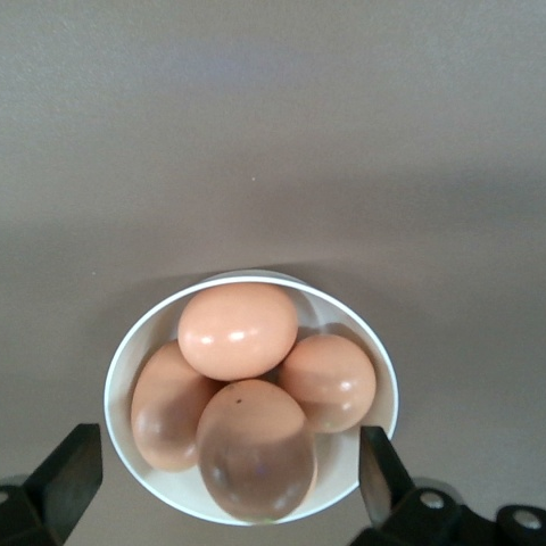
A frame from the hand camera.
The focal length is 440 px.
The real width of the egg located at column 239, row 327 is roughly 50 millimeters.
